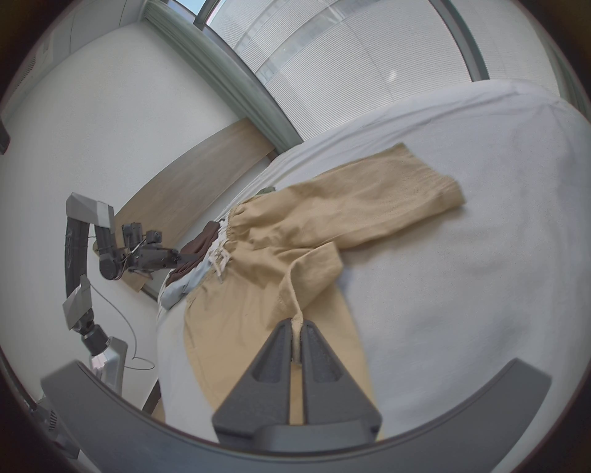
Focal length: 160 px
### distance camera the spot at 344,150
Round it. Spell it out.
Forty-two centimetres.

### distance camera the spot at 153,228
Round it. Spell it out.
Seventy-five centimetres.

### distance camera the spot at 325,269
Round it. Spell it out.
Fourteen centimetres.

